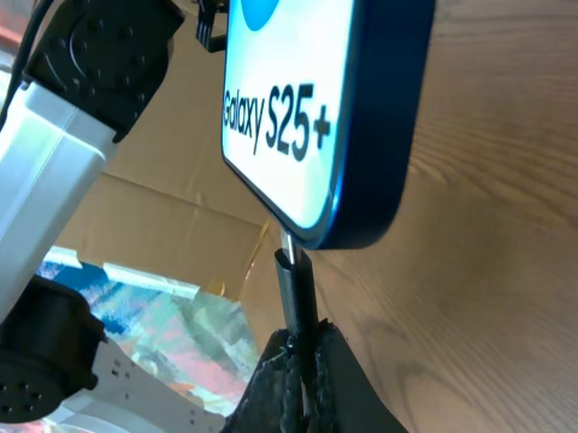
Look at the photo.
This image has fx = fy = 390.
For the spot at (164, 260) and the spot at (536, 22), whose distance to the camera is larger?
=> The spot at (164, 260) is the farther one.
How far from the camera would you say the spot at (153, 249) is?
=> Somewhere near 973 millimetres.
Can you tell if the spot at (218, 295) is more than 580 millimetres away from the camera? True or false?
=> True.
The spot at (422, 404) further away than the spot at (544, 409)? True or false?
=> True.
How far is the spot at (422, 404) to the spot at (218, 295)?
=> It's about 733 millimetres.
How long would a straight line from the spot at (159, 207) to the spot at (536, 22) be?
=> roughly 808 millimetres
